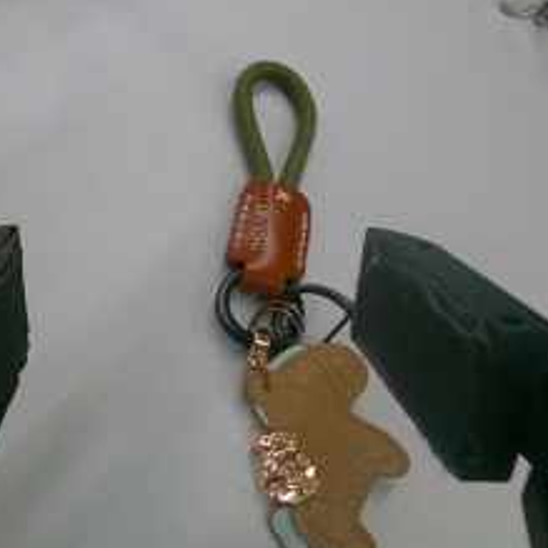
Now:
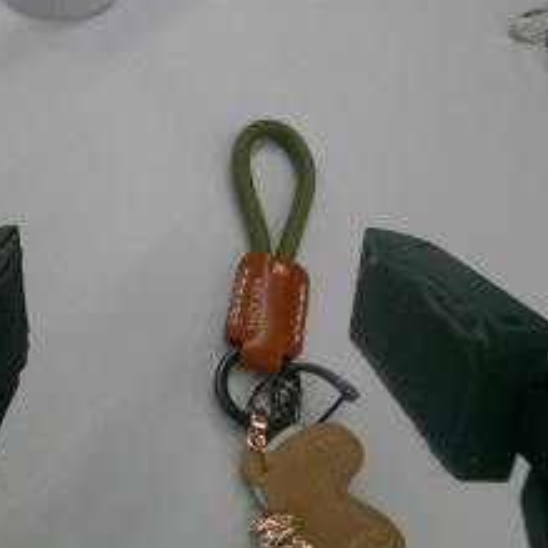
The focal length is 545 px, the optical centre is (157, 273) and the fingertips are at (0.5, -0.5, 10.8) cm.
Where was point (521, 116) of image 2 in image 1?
[512, 82]
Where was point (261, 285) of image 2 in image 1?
[263, 210]
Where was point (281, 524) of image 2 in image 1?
[284, 441]
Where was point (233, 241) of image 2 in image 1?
[235, 174]
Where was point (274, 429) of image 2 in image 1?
[276, 349]
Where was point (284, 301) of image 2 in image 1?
[286, 227]
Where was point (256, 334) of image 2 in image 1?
[259, 256]
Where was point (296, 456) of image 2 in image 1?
[299, 375]
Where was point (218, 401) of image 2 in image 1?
[220, 321]
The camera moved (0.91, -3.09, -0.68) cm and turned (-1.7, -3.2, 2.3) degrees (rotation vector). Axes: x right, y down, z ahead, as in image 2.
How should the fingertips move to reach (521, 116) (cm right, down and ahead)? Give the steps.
Match in image 1: (512, 82)
Lens distortion: small
Without the rotation = (512, 82) rotated by (1.7, 3.2, -2.3) degrees = (553, 40)
Shift in y = 40 - 116 = -76 px
Pixels from centre = 40 - 273 = -233 px
Depth = (focal length · move down - pixels from centre · move ahead) / shift = (545 · (-3.09) - (-233) · (-0.68)) / (-76) = (-1684.05 - 158.44) / (-76) = -1842.49 / (-76) = 24.2 cm
Right of the camera ≈ 16.3 cm
Down from the camera ≈ -7.1 cm
From the fingertips = (right, down, depth) - fingertips = (16.3, -7.1, 24.2) - (0.5, -0.5, 10.8) = (15.8, -6.6, 13.4) cm
If I closed now, would that point be between the fingertips? no
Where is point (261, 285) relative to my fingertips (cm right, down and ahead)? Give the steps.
Match in image 1: (263, 210)
Lens distortion: small
Without the rotation = (263, 210) rotated by (1.7, 3.2, -2.3) degrees = (292, 188)
Shift in y = 188 - 285 = -97 px
Pixels from centre = 188 - 273 = -85 px
Depth = (focal length · move down - pixels from centre · move ahead) / shift = (545 · (-3.09) - (-85) · (-0.68)) / (-97) = (-1684.05 - 57.8) / (-97) = -1741.85 / (-97) = 18.0 cm
Right of the camera = (x - centre x) · depth / focal length = (261 - 157) · 18.0 / 545 = 3.4 cm
Down from the camera = (y - centre y) · depth / focal length = (285 - 273) · 18.0 / 545 = 0.4 cm
From the fingertips = (right, down, depth) - fingertips = (3.4, 0.4, 18.0) - (0.5, -0.5, 10.8) = (2.9, 0.9, 7.2) cm
If I closed now, would that point be between the fingertips? no
